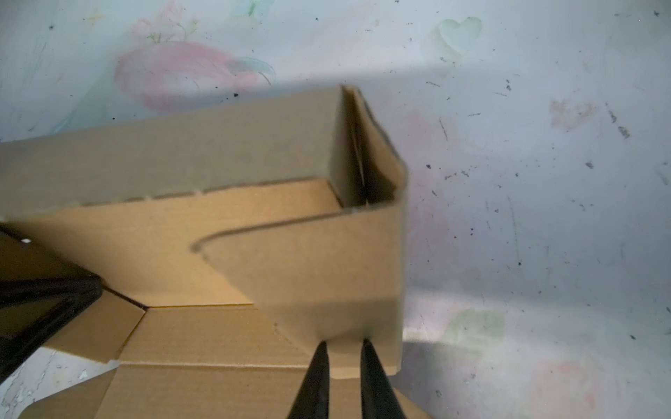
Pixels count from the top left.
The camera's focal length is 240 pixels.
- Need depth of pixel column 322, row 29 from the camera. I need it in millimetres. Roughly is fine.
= 219
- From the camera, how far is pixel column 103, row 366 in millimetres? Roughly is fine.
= 198
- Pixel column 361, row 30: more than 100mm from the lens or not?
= yes
